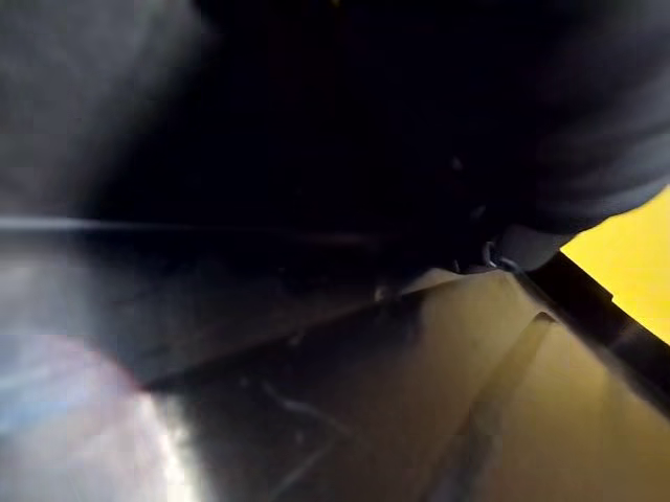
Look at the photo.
Estimate the distance between the camera and the surface at <482, 421>. I need it in centimetres.
The z-distance from the camera to the surface at <482, 421> is 10.2 cm.
Estimate the distance between the camera and the surface at <41, 128>. I need it in centimetres.
The z-distance from the camera to the surface at <41, 128> is 7.0 cm.
Estimate the distance between the camera and the surface at <111, 341>. I need it in centimetres.
The z-distance from the camera to the surface at <111, 341> is 6.3 cm.
Estimate the distance between the camera and the surface at <584, 122>. I need it in centimetres.
The z-distance from the camera to the surface at <584, 122> is 7.7 cm.
Estimate the distance between the camera and the surface at <125, 264>. I need it in centimetres.
The z-distance from the camera to the surface at <125, 264> is 7.2 cm.
Estimate the distance between the camera and the surface at <583, 208>. I need it in centimetres.
The z-distance from the camera to the surface at <583, 208> is 9.4 cm.
Is the surface at <397, 338> less than 6.3 cm from the camera?
no
